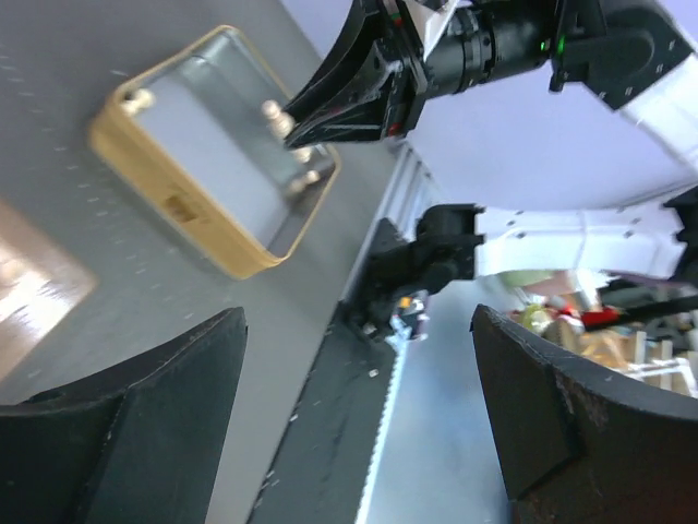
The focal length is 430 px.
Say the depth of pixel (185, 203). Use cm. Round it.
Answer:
34
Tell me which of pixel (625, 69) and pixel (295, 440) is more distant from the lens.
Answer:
pixel (295, 440)
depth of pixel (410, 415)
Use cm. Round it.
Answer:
53
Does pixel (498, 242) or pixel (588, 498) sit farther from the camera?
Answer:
pixel (498, 242)
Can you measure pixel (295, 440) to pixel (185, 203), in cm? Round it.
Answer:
23
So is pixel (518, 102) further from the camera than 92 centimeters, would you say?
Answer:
No
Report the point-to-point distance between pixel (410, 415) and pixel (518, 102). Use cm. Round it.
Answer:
51
